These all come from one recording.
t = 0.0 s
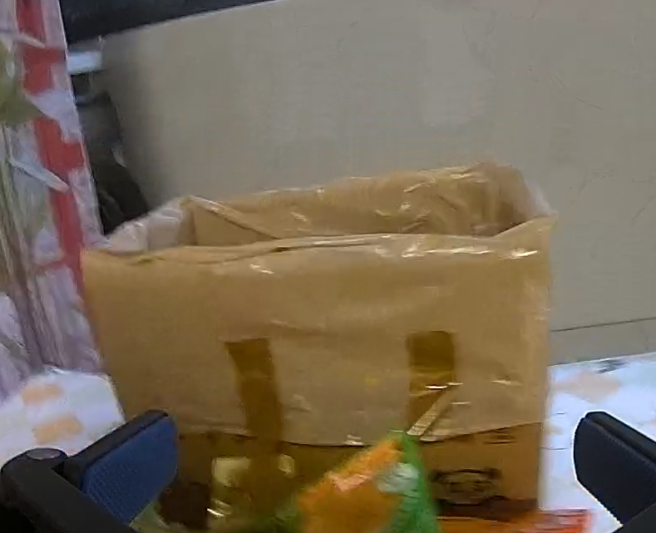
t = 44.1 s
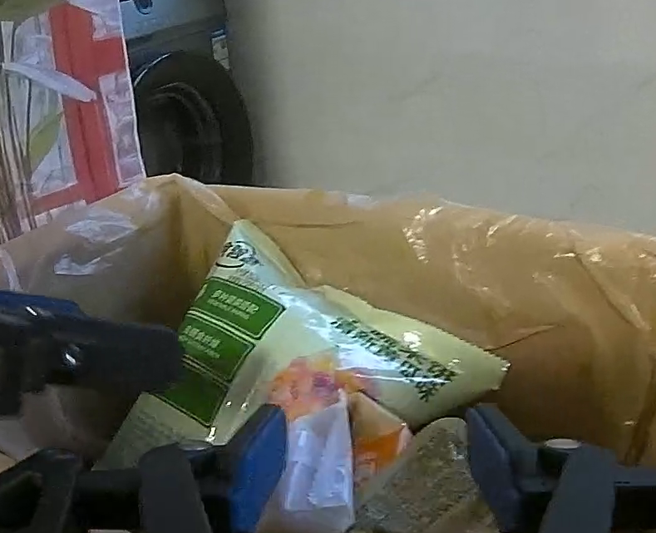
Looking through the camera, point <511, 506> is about 9.0 centimetres away.
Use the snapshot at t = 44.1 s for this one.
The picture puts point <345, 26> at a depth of 125.8 centimetres.
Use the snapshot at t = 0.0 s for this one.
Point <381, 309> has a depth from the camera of 35.8 centimetres.
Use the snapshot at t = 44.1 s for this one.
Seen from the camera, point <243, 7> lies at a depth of 132.2 centimetres.
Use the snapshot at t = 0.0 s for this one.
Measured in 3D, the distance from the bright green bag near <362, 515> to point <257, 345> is 13.3 centimetres.
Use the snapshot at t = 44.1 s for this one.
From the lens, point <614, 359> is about 24.1 centimetres away.
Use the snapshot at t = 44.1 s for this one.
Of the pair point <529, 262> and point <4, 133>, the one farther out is point <4, 133>.
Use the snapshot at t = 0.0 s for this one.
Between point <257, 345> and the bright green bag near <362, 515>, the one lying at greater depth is point <257, 345>.
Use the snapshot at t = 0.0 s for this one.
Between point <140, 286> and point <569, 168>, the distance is 135.7 centimetres.
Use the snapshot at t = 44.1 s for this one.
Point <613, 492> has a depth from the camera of 7.5 centimetres.
